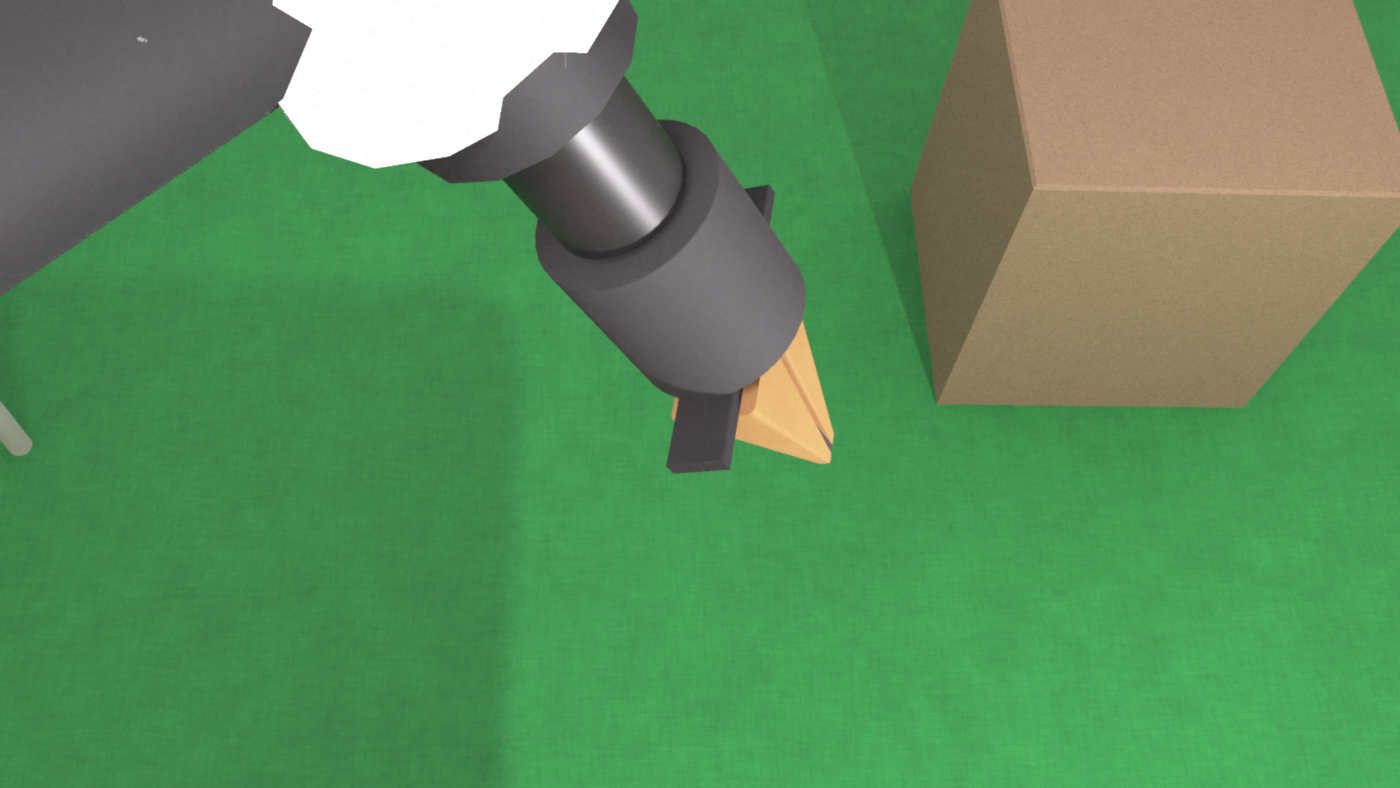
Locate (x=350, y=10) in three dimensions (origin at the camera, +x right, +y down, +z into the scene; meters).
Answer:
(-0.067, -0.073, 0.260)

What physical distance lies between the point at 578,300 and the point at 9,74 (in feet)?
0.640

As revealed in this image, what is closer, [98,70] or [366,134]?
[98,70]

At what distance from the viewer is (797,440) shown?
1.521ft

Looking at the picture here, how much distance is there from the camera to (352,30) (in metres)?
0.264

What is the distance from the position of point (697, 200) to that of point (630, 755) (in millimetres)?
1306

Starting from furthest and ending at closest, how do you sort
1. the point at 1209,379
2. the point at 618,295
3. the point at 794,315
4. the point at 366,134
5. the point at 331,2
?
the point at 1209,379, the point at 794,315, the point at 618,295, the point at 366,134, the point at 331,2

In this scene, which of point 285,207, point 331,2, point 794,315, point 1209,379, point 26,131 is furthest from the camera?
point 285,207

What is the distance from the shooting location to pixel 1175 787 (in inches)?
63.55

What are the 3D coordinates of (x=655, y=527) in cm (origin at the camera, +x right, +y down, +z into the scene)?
(-5.7, 17.0, 173.5)

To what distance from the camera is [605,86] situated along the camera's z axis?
0.325m

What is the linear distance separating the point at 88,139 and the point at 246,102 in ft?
0.123

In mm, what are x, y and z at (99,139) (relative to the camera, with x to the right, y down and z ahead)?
(-99, -42, 224)

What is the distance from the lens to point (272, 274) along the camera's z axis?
1.884 metres

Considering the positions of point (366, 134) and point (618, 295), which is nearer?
point (366, 134)

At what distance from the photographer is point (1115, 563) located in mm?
1753

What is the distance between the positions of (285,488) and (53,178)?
157.4 cm

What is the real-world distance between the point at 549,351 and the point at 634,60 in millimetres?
545

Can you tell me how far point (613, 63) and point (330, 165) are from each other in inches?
69.12

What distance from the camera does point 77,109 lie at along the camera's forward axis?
0.219 m

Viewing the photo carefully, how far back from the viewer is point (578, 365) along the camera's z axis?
1845mm

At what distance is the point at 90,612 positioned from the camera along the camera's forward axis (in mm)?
1631
